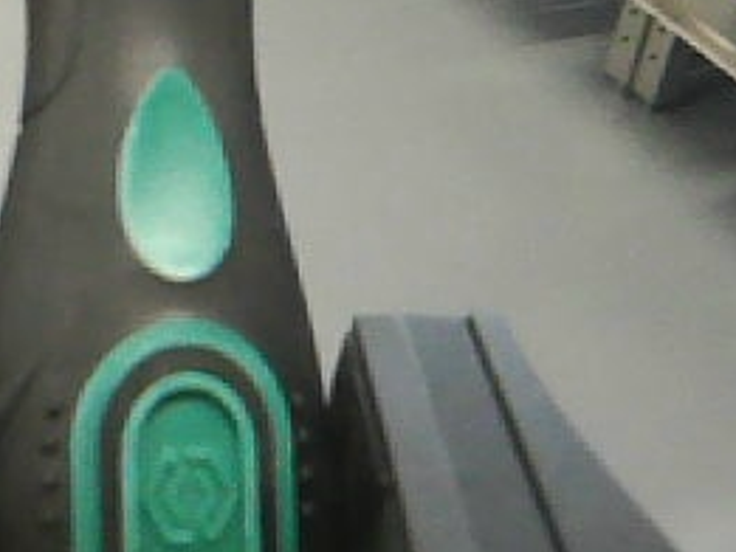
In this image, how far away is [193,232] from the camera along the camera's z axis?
0.110 m

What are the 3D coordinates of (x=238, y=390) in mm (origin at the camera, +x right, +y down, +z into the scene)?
(-10, 9, 108)

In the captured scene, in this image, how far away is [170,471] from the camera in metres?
0.104

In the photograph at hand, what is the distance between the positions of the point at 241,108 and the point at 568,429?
3.7 centimetres

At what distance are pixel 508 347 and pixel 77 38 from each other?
0.043 meters

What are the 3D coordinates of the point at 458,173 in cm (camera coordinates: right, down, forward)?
(12.7, -14.5, 200.5)

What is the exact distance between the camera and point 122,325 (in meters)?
0.106

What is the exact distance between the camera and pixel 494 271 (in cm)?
186.1

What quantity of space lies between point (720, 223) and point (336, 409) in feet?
6.427

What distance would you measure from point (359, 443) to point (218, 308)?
0.048ft

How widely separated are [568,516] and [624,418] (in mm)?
1649

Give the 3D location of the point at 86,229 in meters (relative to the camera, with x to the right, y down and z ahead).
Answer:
(-0.022, -0.003, 0.107)

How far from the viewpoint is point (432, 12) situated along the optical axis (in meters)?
2.323

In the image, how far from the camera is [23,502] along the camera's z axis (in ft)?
0.332

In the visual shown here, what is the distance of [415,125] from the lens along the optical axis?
81.87 inches

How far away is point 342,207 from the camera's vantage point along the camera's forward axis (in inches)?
75.25

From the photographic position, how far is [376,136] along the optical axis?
2.040 metres

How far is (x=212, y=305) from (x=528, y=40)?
2234 mm
